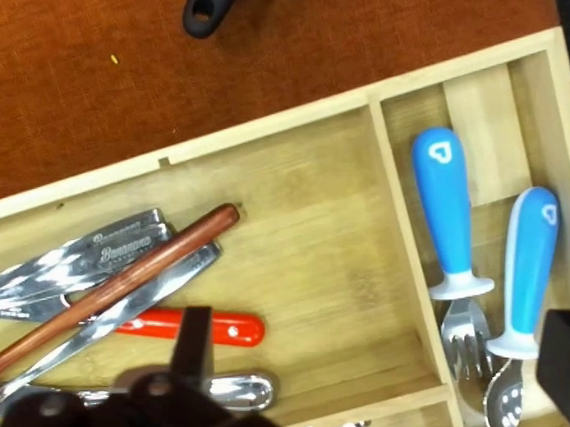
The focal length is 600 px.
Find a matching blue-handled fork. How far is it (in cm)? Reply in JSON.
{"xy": [444, 197], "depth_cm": 29.8}
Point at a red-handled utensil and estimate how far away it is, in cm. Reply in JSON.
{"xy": [235, 330], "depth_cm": 33.3}
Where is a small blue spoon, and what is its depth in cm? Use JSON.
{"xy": [530, 279], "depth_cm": 30.5}
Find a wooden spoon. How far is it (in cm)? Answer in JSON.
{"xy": [112, 287], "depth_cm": 32.0}
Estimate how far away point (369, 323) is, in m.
0.339
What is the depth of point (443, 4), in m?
0.422
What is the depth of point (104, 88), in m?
0.434
